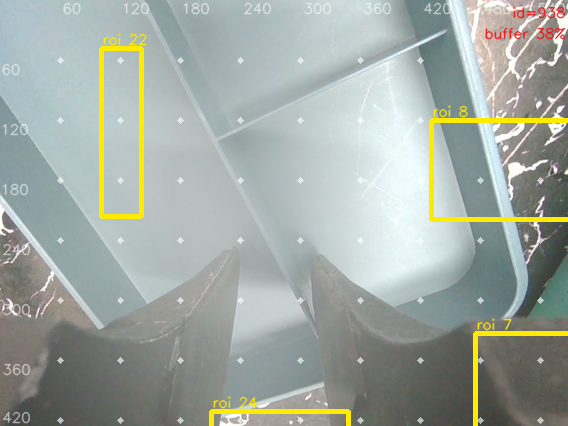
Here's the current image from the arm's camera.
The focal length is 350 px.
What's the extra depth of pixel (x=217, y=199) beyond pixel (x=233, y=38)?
2.3 centimetres.
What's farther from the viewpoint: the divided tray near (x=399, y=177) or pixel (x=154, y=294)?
Pixel (x=154, y=294).
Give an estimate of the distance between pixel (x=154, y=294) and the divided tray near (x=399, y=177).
12.0 centimetres.
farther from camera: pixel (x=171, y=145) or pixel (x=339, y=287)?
Pixel (x=171, y=145).
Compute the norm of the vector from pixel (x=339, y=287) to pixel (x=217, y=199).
6.7 centimetres.
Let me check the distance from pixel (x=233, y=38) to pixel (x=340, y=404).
11.7 centimetres.
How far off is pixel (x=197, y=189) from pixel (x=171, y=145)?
2.0 centimetres.
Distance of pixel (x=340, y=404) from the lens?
8.0 centimetres.
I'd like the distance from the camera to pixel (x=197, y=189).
14.2 centimetres.
